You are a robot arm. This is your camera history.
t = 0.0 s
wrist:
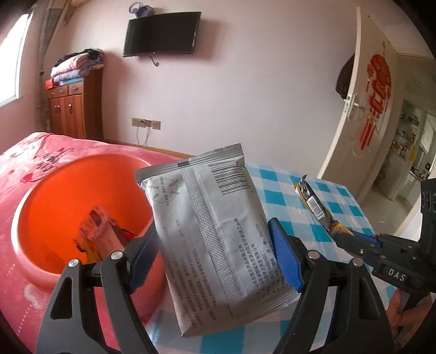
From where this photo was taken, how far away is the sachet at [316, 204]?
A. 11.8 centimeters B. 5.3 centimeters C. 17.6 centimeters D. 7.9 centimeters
C

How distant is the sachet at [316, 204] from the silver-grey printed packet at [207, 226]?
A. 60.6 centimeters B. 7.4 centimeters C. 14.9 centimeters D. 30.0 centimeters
C

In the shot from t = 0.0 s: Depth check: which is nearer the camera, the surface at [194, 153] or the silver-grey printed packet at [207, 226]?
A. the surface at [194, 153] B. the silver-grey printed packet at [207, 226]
B

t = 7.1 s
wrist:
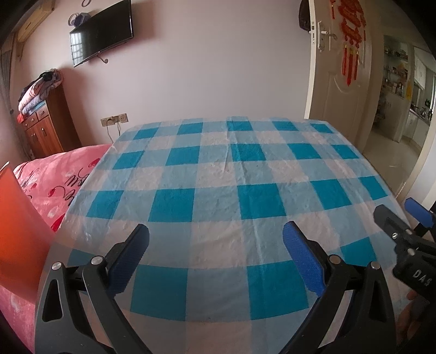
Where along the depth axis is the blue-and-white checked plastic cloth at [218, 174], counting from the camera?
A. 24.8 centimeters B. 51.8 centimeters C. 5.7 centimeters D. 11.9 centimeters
A

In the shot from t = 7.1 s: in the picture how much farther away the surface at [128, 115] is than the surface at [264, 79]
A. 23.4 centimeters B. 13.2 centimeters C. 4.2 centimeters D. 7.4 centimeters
A

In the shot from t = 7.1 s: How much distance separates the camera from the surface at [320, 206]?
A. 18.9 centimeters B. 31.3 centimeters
A

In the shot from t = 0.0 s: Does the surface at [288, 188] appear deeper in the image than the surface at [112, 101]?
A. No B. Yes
A

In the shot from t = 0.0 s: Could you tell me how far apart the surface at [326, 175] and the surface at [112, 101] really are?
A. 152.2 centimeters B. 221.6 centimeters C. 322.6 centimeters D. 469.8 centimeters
B

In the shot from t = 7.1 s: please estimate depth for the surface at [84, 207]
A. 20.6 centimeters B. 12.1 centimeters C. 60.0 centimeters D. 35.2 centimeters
A

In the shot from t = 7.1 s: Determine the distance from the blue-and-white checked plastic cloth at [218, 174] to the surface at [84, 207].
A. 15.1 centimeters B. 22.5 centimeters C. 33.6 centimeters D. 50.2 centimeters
B

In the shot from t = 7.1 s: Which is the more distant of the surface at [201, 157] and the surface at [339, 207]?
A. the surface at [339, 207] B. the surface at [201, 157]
B

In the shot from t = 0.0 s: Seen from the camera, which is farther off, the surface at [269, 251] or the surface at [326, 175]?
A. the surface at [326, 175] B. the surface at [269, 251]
A

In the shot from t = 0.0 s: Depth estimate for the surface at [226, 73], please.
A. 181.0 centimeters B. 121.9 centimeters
B

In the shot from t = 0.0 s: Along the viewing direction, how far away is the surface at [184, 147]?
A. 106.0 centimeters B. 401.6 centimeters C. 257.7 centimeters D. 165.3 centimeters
D

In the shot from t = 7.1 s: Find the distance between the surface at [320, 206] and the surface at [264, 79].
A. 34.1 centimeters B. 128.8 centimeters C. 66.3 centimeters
B

